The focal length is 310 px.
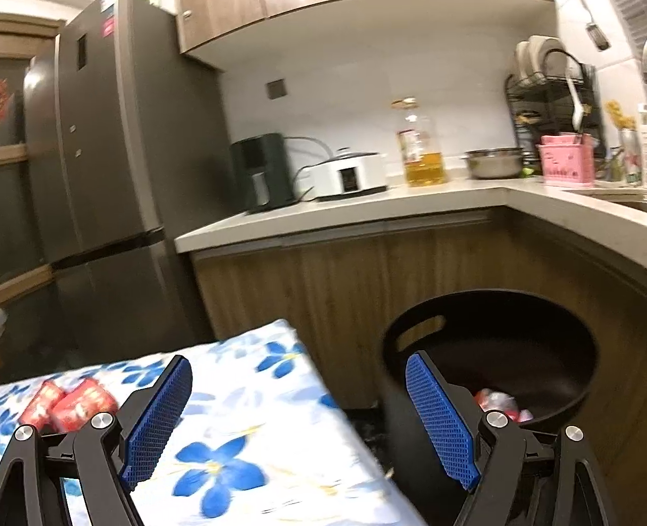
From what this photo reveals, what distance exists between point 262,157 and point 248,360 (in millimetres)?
878

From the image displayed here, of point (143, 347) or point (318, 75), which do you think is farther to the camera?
point (318, 75)

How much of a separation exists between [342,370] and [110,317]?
84.4 centimetres

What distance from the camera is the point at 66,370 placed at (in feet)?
3.325

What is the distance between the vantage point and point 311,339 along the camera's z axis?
92.4 centimetres

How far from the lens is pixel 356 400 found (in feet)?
3.171

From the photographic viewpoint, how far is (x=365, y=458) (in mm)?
247

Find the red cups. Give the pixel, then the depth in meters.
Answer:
[68, 405], 0.241 meters

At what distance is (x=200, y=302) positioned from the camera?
0.977 m

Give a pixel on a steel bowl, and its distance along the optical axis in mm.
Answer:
(495,163), 948 mm

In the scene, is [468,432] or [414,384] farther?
[414,384]

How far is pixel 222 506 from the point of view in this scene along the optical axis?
0.184 metres

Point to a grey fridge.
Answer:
[111,158]

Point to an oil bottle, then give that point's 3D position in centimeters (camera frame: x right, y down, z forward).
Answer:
(421, 150), at (35.4, -40.1, 100.8)

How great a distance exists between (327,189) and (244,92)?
0.703 metres

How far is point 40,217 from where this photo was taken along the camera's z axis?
866mm

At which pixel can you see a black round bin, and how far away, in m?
(495, 354), 0.341 m

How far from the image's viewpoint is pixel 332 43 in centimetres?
112.0

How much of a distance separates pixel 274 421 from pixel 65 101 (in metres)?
1.199

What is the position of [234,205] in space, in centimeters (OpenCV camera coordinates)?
(-38.9, -25.4, 129.8)

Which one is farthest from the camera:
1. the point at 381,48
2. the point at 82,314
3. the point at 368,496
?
the point at 381,48

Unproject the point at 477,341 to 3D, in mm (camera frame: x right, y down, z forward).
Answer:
(200, 98, 352)
